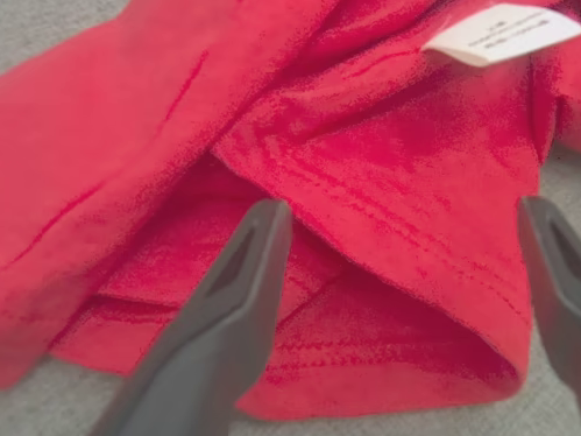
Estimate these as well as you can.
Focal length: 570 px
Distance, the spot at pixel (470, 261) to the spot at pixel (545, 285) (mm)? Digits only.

50

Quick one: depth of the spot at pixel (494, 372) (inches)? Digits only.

5

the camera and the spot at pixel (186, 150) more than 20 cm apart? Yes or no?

No

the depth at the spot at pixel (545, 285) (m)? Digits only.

0.08

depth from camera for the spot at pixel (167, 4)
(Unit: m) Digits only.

0.15

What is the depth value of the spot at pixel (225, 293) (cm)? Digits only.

9

